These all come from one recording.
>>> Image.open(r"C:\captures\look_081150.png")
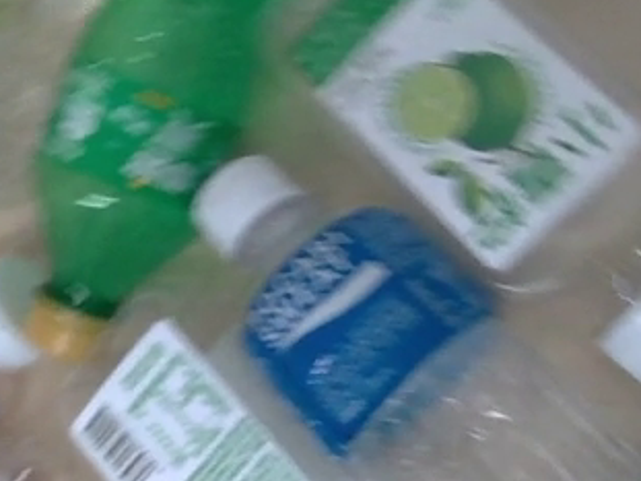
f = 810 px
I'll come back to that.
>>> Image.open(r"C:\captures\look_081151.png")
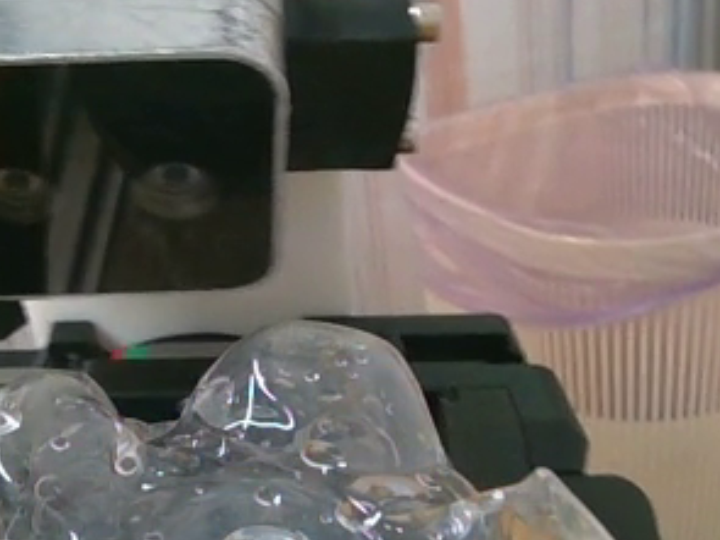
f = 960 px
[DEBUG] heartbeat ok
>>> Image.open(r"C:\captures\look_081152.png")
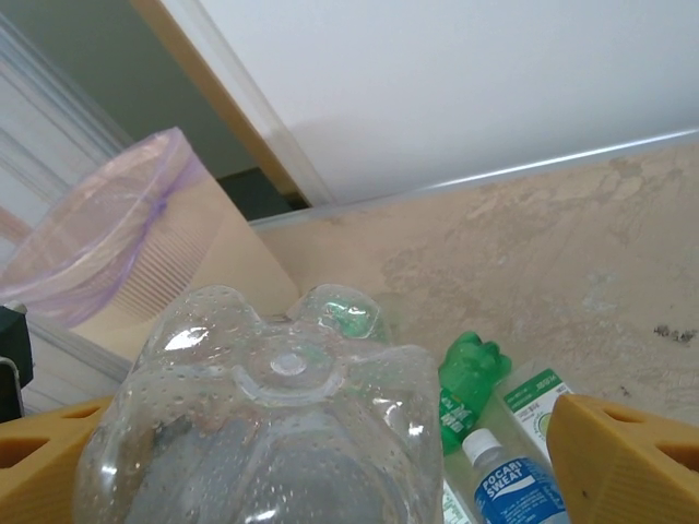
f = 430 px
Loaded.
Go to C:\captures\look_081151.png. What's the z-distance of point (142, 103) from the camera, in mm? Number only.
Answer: 104
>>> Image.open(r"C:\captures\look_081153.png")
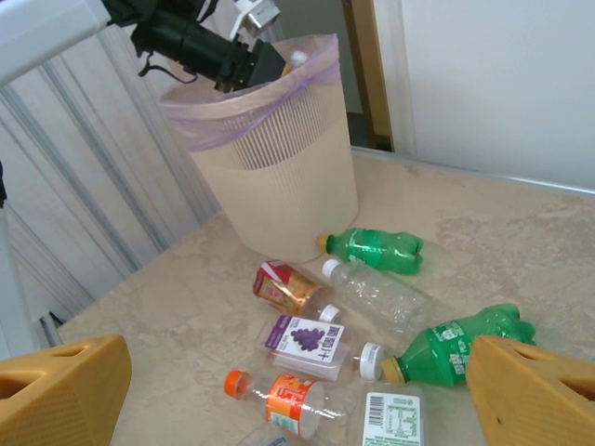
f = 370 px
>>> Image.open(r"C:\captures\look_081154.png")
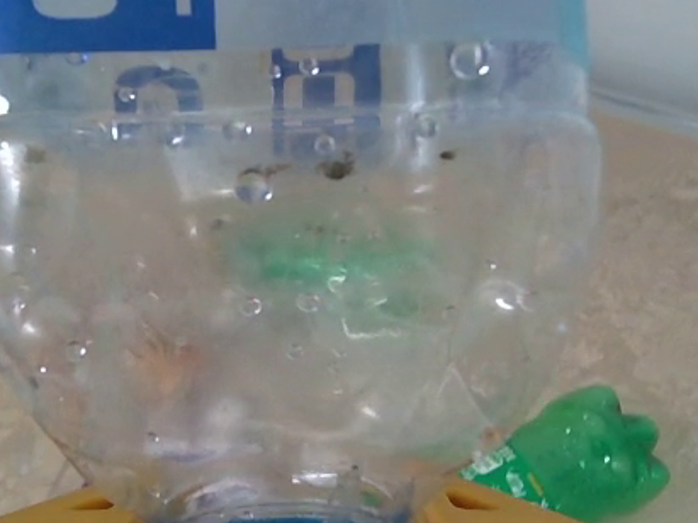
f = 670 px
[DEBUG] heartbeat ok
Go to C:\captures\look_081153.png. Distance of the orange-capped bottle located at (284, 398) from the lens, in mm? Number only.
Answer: 381
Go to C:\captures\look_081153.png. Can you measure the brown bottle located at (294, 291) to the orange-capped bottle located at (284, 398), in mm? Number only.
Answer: 151
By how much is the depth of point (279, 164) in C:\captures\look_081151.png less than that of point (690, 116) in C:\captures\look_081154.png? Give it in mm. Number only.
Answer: 478
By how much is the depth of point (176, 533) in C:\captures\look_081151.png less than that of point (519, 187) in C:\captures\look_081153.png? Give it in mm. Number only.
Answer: 558
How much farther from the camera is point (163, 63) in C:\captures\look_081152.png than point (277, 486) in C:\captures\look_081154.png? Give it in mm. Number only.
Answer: 2002
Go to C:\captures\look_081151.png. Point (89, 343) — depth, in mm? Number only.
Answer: 159
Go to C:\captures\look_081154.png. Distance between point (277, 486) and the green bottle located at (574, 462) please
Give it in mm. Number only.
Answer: 288
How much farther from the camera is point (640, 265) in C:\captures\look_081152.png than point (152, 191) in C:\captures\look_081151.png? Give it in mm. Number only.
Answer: 339
